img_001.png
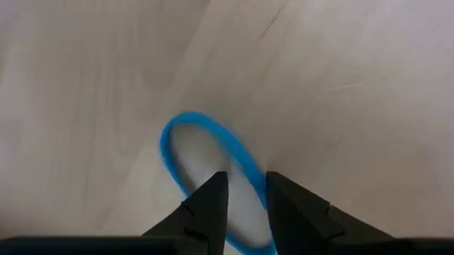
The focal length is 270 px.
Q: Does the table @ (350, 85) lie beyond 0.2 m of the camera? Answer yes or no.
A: no
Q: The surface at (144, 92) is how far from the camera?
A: ~0.093 m
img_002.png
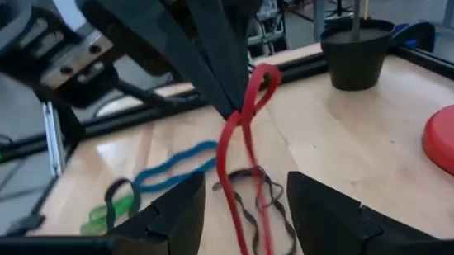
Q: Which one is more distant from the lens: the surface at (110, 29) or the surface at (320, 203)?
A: the surface at (110, 29)
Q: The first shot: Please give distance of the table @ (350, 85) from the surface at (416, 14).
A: ~0.027 m
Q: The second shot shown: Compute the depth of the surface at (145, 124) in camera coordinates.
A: ~0.586 m
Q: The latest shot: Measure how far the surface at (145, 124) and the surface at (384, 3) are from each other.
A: ~3.677 m
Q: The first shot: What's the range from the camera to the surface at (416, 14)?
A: ~0.082 m
